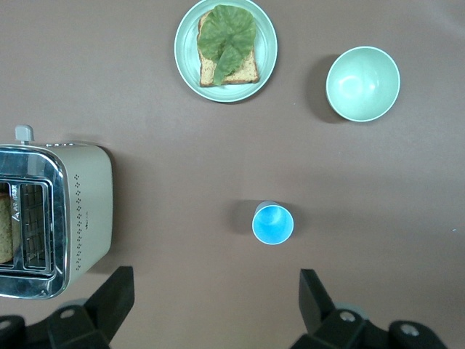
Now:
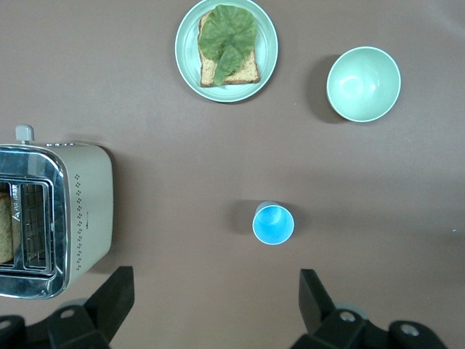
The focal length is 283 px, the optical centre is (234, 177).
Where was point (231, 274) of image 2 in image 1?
[231, 274]
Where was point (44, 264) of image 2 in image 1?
[44, 264]
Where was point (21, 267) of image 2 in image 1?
[21, 268]
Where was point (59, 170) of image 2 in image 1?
[58, 170]
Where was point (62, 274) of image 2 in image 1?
[62, 274]
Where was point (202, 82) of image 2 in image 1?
[201, 82]
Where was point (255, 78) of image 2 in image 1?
[254, 78]
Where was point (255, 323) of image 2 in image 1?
[255, 323]
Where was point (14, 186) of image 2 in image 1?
[13, 186]
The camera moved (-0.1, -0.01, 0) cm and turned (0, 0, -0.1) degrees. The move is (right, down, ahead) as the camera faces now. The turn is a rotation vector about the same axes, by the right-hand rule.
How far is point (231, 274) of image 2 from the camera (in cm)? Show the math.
In image 1: (231, 274)
Lens distortion: small
Without the rotation = (231, 274) rotated by (0, 0, 0.1) degrees = (231, 274)
Disparity in x = 231 − 231 = 0 px, too small to triangulate
Depth by eye ≈ 63.0 cm
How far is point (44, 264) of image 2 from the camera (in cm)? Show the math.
In image 1: (44, 264)
Lens distortion: small
Without the rotation = (44, 264) rotated by (0, 0, 0.1) degrees = (44, 264)
Disparity in x = 44 − 44 = 0 px, too small to triangulate
Depth by eye ≈ 46.6 cm
